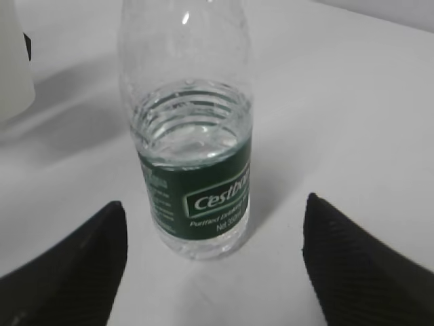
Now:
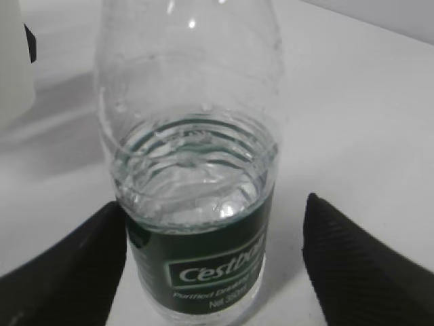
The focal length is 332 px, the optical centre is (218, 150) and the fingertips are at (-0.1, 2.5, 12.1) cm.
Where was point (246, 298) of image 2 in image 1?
[241, 223]
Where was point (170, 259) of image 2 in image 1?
[187, 192]
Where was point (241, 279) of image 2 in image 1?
[237, 205]
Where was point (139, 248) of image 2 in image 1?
[161, 190]
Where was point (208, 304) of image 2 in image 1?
[216, 227]
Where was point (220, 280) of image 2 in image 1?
[223, 205]
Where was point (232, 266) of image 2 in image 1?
[230, 193]
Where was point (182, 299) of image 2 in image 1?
[196, 227]
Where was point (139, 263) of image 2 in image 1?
[159, 205]
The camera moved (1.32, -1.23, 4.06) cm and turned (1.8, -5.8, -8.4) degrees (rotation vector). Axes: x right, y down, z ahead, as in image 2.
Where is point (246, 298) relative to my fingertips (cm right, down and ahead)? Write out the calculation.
Match in image 1: (241, 223)
Lens distortion: small
With the camera's turn undone = (241, 223) rotated by (-1.8, 5.8, 8.4) degrees = (263, 240)
Shift in y = 240 - 298 = -58 px
Pixels from centre = 240 - 150 = 90 px
Depth = (focal length * move down - pixels from centre * move ahead) / shift = (332 * (-1.23) - 90 * 4.06) / (-58) = (-408.36 - 365.4) / (-58) = -773.76 / (-58) = 13.3 cm
Right of the camera = (x - centre x) * depth / focal length = (246 - 218) * 13.3 / 332 = 1.1 cm
Down from the camera = (y - centre y) * depth / focal length = (298 - 150) * 13.3 / 332 = 5.9 cm
From the fingertips = (right, down, depth) - fingertips = (1.1, 5.9, 13.3) - (-0.1, 2.5, 12.1) = (1.2, 3.4, 1.2) cm
Between the fingers? no
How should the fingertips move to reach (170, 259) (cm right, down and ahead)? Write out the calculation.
Match in image 1: (187, 192)
Lens distortion: small
With the camera's turn undone = (187, 192) rotated by (-1.8, 5.8, 8.4) degrees = (214, 200)
Shift in y = 200 - 259 = -59 px
Pixels from centre = 200 - 150 = 50 px
Depth = (focal length * move down - pixels from centre * move ahead) / shift = (332 * (-1.23) - 50 * 4.06) / (-59) = (-408.36 - 203) / (-59) = -611.36 / (-59) = 10.4 cm
Right of the camera = (x - centre x) * depth / focal length = (170 - 218) * 10.4 / 332 = -1.5 cm
Down from the camera = (y - centre y) * depth / focal length = (259 - 150) * 10.4 / 332 = 3.4 cm
From the fingertips = (right, down, depth) - fingertips = (-1.5, 3.4, 10.4) - (-0.1, 2.5, 12.1) = (-1.4, 0.9, -1.7) cm
Between the fingers? yes
